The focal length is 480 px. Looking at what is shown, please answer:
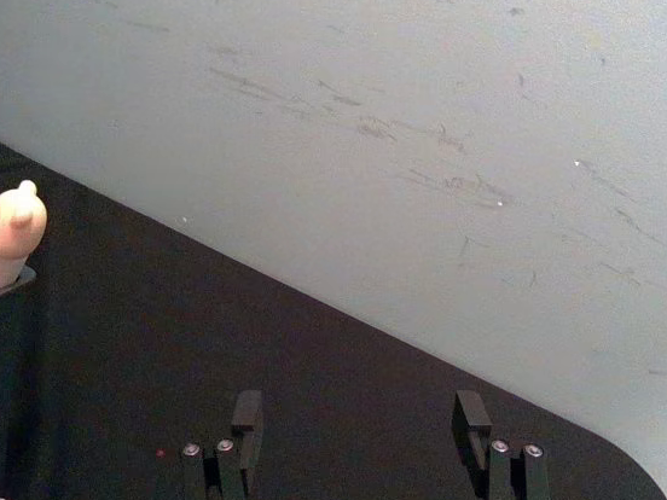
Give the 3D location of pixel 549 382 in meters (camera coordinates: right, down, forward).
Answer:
(0.193, 0.119, 0.422)

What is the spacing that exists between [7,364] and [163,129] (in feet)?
1.039

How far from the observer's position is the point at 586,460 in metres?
0.380

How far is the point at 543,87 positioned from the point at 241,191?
0.266m

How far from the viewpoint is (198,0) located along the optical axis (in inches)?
15.53

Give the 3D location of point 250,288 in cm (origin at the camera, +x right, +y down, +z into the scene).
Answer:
(-7.4, 3.4, 42.5)

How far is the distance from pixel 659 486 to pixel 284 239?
410 millimetres

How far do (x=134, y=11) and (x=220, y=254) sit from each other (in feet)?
0.739

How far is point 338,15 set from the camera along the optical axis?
0.368m

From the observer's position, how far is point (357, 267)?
1.429ft

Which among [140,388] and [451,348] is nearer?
[140,388]

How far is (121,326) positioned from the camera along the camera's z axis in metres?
0.329

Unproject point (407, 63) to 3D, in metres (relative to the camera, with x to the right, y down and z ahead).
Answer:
(0.057, -0.144, 0.366)

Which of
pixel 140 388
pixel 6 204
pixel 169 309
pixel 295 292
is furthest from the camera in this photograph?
pixel 295 292

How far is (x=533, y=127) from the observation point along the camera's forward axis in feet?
1.169

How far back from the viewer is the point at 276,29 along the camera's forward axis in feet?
1.262

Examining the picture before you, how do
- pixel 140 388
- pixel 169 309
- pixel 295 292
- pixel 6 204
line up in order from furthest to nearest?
pixel 295 292
pixel 169 309
pixel 140 388
pixel 6 204

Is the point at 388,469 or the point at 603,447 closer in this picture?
the point at 388,469

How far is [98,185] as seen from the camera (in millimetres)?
486

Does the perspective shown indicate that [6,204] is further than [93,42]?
No

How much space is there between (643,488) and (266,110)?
439 millimetres

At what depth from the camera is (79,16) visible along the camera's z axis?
42.9 cm

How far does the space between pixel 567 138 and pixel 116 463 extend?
36.3 cm
